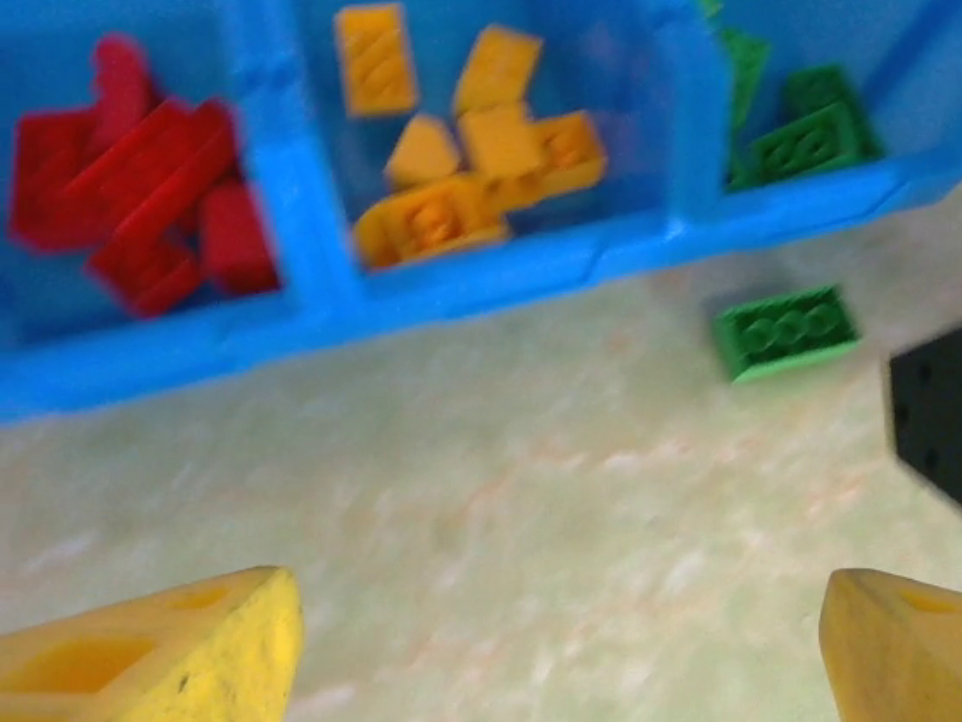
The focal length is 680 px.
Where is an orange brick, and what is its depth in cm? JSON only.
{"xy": [373, 47], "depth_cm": 34.7}
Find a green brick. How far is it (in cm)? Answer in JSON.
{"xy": [769, 335], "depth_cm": 32.1}
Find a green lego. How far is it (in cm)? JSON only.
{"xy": [812, 88], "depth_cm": 37.0}
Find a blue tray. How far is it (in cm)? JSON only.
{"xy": [228, 11], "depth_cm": 23.8}
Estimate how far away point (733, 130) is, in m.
0.36
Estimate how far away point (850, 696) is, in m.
0.09
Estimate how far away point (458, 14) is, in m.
0.39
